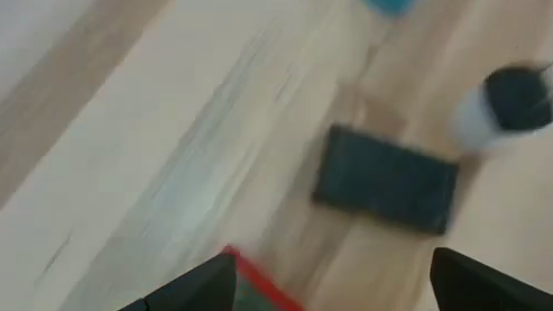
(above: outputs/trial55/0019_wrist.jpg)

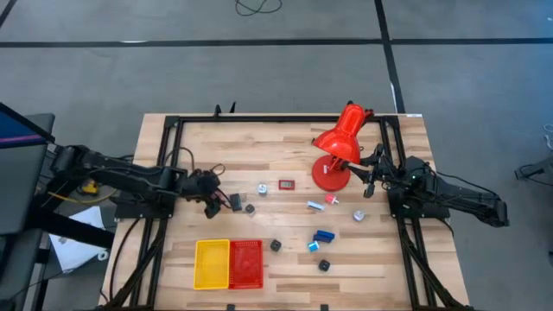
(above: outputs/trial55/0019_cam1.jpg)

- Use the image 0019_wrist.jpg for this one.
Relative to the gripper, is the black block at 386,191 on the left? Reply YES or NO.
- NO
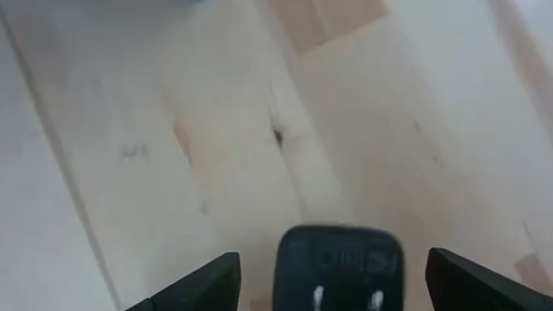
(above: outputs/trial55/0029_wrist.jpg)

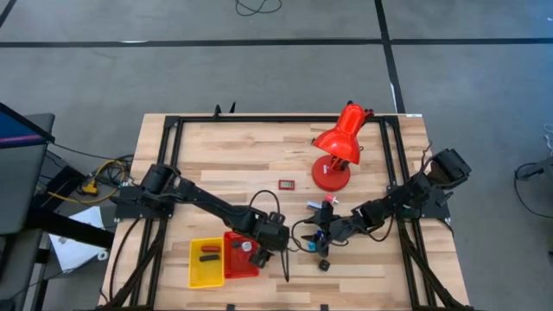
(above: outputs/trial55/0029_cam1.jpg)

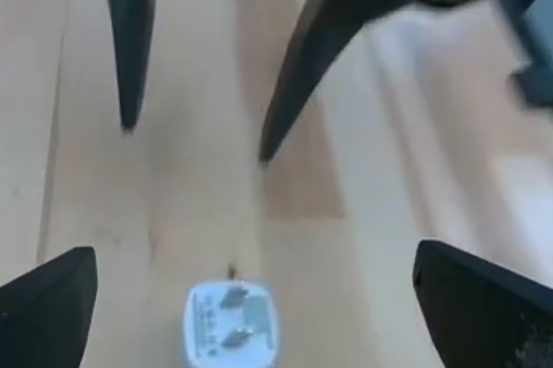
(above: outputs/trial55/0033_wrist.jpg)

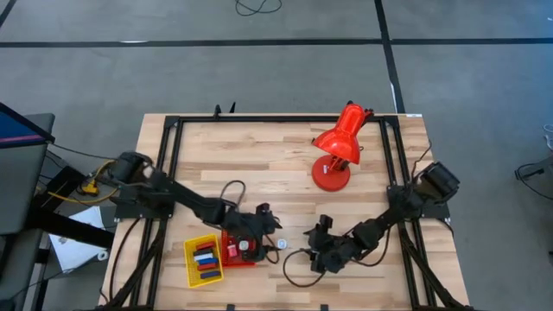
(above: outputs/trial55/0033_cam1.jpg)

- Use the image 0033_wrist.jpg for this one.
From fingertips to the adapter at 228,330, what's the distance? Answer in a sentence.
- The Euclidean distance from the gripper fingertips to the adapter at 228,330 is 61mm.
